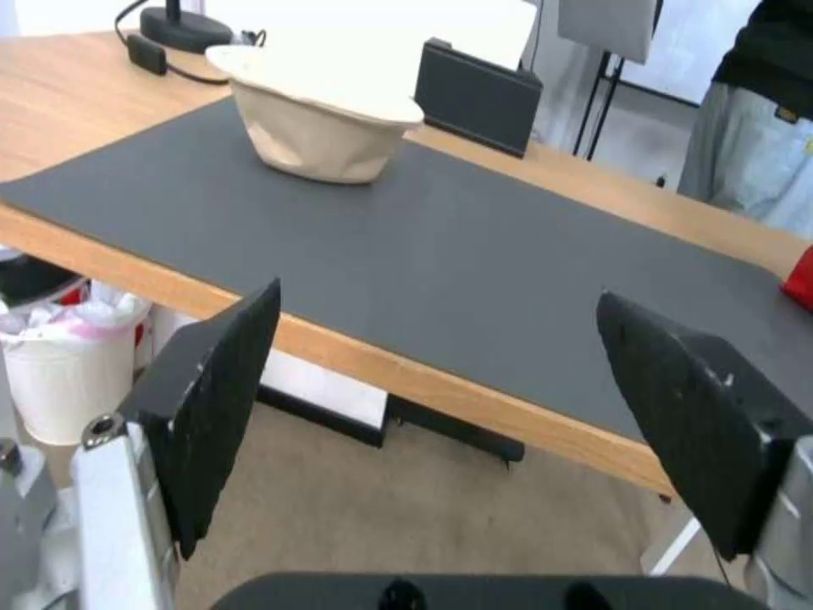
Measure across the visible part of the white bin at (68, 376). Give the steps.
True size ≈ 24.4 cm
Opposite edges: (67, 339), (72, 444)
Size in pixels = sqrt((72 - 67)^2 + (444 - 339)^2) = 105 px
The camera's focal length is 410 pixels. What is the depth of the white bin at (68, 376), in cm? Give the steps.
Distance from the camera = focal length * true size / size in pixels = 410 * 24.4 / 105 = 95.3 cm
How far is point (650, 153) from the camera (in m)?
2.865
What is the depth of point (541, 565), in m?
1.123
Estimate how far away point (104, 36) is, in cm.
59.8
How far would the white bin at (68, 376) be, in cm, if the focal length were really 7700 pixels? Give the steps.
Distance from the camera = focal length * true size / size in pixels = 7700 * 24.4 / 105 = 1789.3 cm
